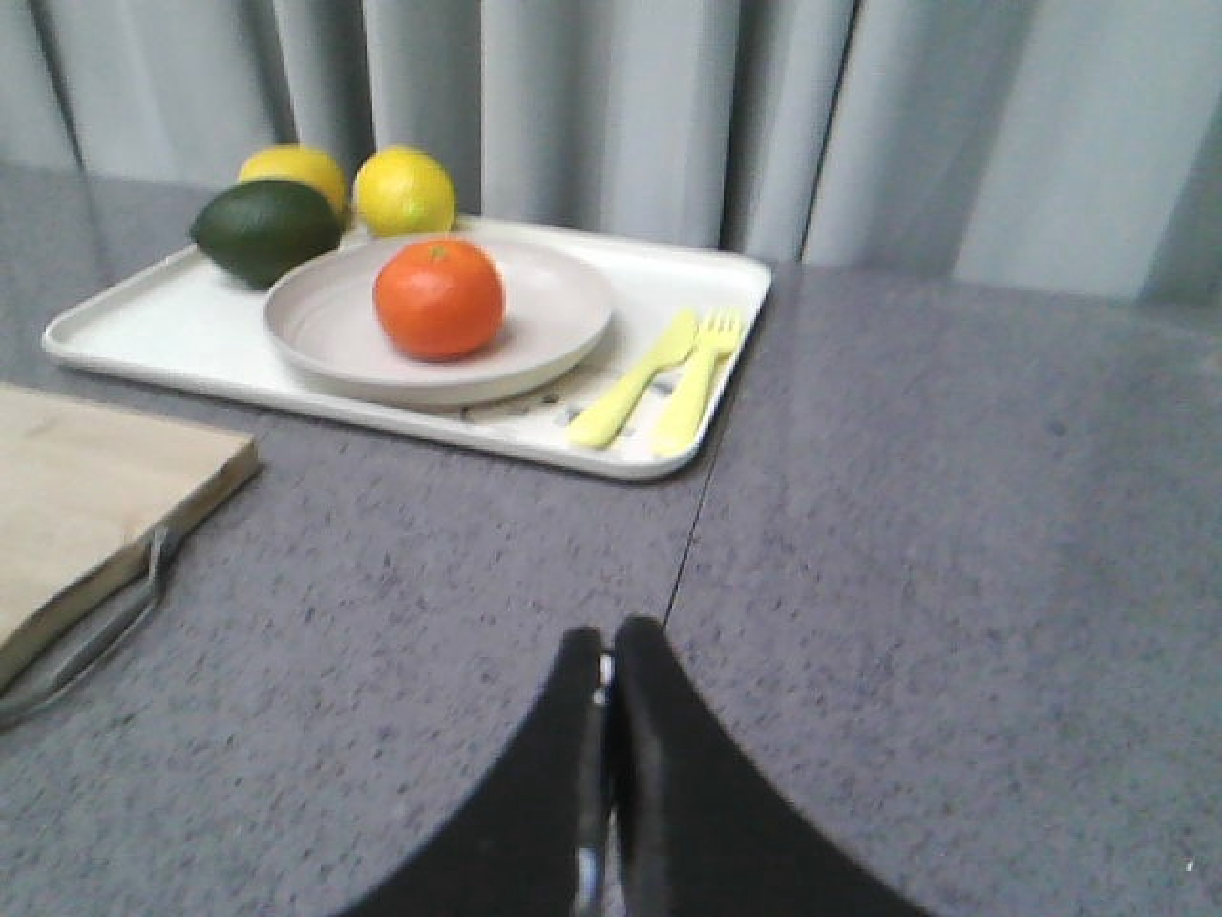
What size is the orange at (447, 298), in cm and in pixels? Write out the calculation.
True span ≈ 6.8 cm
Endpoints: (375, 298), (503, 298)
Span in pixels = 503 - 375 = 128 px
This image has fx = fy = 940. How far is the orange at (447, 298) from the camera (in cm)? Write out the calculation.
Depth = focal length × true span / span in pixels = 940 × 6.8 / 128 = 49.9 cm
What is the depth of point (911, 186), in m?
0.66
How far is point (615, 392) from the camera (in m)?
0.50
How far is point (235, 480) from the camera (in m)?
0.43
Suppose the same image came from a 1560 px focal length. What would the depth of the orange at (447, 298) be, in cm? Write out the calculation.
Depth = focal length × true span / span in pixels = 1560 × 6.8 / 128 = 82.9 cm
